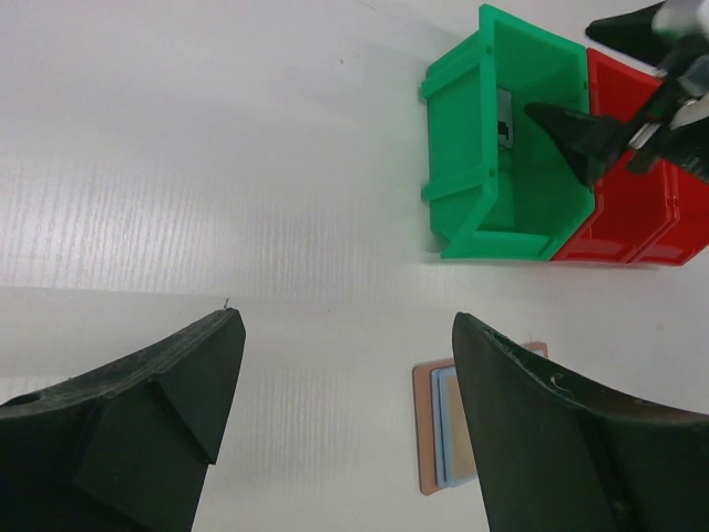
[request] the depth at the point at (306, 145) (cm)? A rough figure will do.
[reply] 32
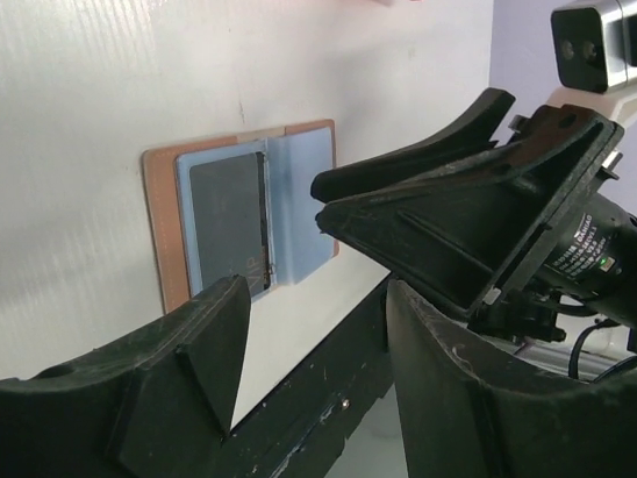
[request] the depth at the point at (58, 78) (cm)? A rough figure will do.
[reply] 17
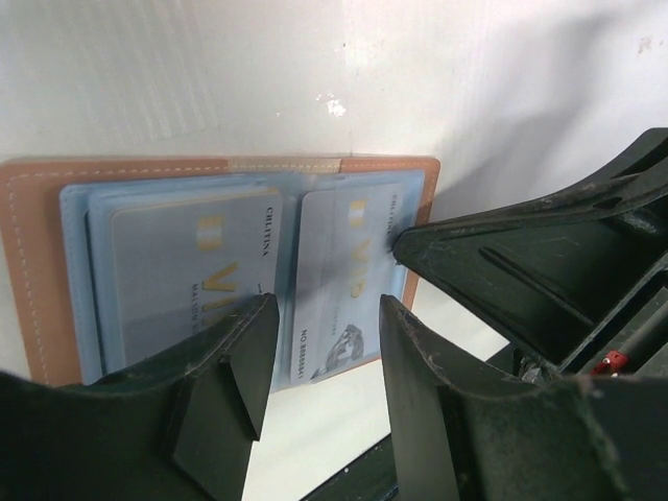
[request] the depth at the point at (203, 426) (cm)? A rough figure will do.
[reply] 7
